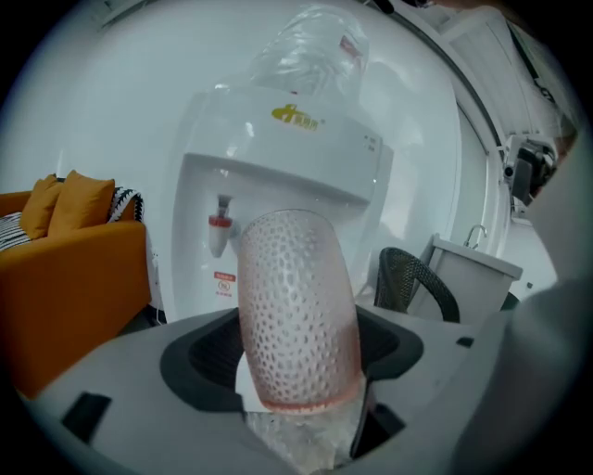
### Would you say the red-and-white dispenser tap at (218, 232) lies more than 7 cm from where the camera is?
Yes

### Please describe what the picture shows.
A wide-angle view shows a gripper holding a translucent, dimpled cup in front of a white water dispenser, with a sofa and cushions to the left and a dark woven chair to the right.

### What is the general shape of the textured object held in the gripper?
It is roughly cylindrical.

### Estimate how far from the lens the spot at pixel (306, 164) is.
Maybe 14.8 cm.

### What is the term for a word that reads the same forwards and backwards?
Such a word is called a palindrome.

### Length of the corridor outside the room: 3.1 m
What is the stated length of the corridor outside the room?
The stated length of the corridor is 3.1 m.

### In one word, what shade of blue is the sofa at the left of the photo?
Orange

